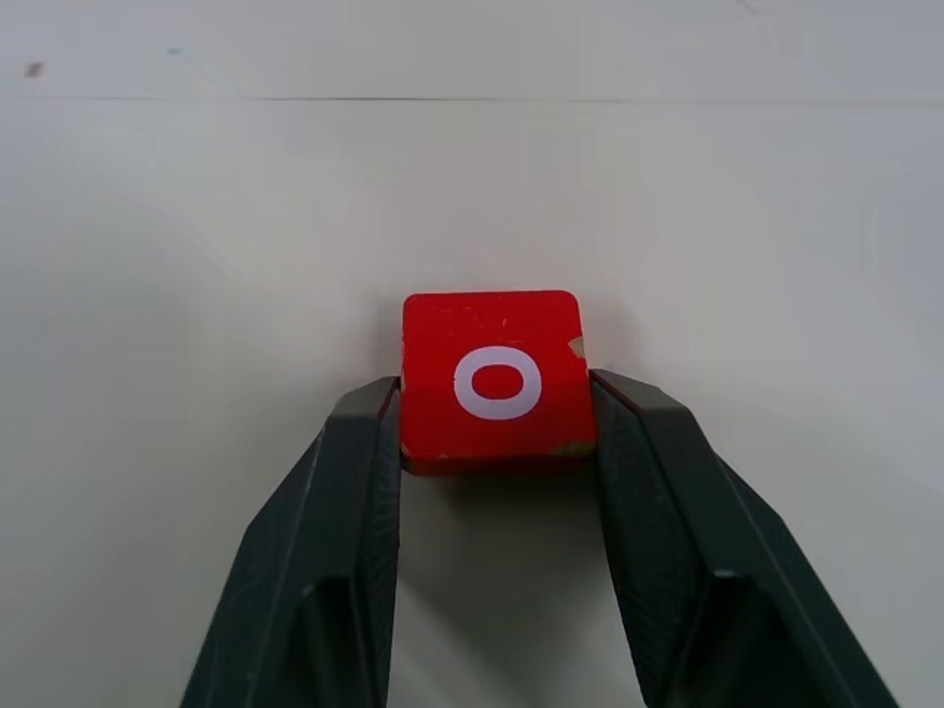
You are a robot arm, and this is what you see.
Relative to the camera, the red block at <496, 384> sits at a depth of 9.4 cm.
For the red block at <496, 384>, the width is 3.0 cm.
